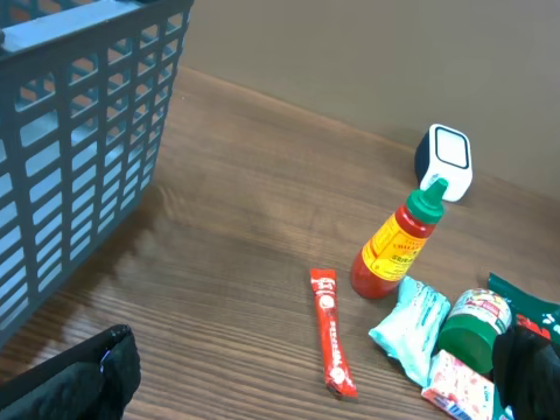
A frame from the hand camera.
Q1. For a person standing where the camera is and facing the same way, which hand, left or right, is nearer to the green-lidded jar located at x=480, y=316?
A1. right

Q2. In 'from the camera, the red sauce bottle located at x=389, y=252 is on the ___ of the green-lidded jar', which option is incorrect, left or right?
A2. right

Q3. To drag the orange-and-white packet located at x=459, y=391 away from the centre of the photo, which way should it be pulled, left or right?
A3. right

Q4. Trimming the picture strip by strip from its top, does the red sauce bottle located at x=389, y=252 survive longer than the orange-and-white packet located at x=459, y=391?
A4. no

